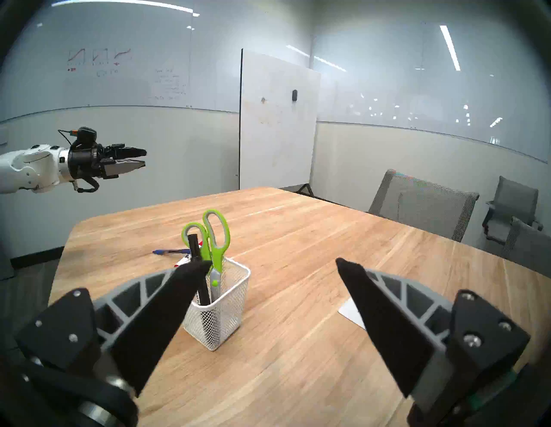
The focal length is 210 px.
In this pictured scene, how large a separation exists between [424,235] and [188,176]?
2074 millimetres

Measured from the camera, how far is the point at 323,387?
24.5 centimetres

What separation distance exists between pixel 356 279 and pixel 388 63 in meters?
2.890

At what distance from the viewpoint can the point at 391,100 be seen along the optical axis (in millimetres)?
2170

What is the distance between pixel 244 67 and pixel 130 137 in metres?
1.234

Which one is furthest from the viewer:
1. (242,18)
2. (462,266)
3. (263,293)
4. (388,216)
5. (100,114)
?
(242,18)

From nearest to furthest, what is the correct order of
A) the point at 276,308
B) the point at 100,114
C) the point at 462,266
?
the point at 276,308 → the point at 462,266 → the point at 100,114

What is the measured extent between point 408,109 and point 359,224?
2.052 m

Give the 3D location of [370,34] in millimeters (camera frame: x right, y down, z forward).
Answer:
(1169, -2071, 2123)

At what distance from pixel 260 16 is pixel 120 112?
1.840m

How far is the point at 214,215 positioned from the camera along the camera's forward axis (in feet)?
2.508

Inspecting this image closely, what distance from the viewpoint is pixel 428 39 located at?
170.0 cm

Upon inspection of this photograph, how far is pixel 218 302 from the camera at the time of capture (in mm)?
248

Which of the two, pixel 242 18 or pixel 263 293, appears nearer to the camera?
pixel 263 293

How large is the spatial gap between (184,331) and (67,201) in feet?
6.381

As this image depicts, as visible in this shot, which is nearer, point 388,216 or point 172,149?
point 388,216

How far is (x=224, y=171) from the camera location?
2419 mm

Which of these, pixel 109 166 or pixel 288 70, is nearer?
pixel 109 166

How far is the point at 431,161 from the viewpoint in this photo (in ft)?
6.552

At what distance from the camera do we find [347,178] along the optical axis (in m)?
2.751

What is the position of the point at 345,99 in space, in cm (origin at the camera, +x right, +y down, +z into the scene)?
(93.4, -139.2, 256.6)

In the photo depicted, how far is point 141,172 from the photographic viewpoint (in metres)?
1.815

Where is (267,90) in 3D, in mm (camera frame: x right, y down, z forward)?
(-53, -1237, 2133)
